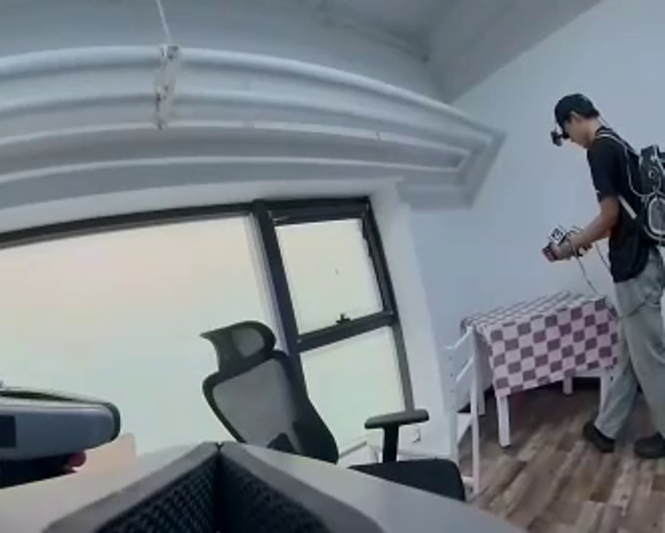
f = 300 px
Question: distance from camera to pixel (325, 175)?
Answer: roughly 183 centimeters

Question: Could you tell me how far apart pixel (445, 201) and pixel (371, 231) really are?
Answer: roughly 76 centimeters

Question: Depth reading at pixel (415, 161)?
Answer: roughly 246 centimeters

